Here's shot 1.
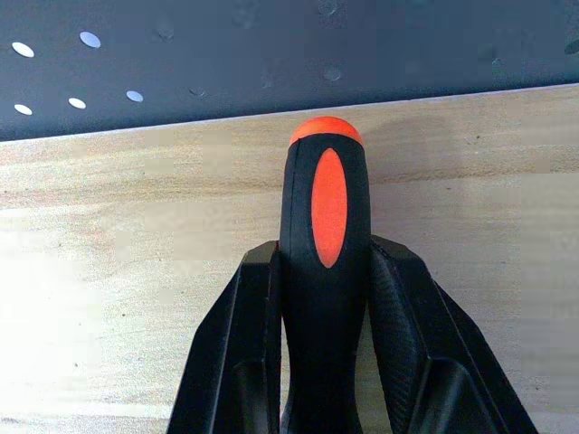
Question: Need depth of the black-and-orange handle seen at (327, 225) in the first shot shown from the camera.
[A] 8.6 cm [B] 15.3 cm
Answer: A

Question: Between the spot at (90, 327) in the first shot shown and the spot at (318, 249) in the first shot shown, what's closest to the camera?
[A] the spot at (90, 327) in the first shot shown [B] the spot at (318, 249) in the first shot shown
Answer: B

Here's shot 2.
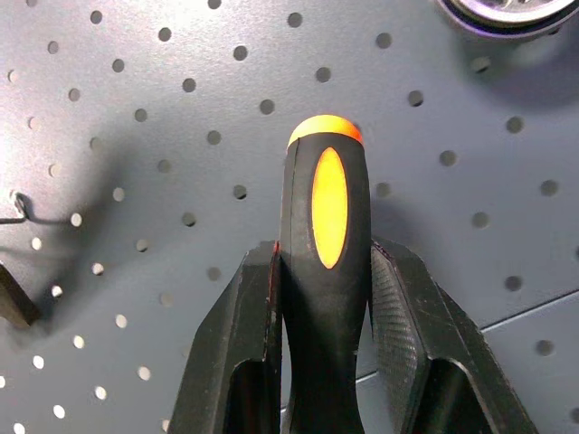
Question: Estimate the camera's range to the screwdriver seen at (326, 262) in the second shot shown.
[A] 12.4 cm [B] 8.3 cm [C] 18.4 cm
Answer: B

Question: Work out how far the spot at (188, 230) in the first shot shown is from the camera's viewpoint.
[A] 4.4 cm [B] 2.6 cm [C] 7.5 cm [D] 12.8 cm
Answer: D

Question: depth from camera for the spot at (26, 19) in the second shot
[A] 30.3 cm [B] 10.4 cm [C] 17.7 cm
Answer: C

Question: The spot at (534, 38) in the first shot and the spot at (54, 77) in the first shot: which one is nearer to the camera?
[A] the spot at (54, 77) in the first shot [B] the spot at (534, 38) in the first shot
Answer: B

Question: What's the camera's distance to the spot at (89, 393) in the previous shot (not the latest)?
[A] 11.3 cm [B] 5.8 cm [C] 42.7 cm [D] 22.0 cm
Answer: A

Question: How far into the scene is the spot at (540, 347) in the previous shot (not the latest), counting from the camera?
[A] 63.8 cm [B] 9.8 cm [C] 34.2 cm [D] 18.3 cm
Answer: B

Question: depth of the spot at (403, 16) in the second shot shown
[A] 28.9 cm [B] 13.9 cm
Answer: B

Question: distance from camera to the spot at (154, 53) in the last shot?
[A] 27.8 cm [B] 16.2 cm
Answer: B

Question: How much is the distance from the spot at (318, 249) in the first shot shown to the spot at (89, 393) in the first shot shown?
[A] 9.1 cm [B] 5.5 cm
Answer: A

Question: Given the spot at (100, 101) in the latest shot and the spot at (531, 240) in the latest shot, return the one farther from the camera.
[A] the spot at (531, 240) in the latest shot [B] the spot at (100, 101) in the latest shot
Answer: B

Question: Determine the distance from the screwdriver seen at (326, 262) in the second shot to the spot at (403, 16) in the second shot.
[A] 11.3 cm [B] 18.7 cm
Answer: A

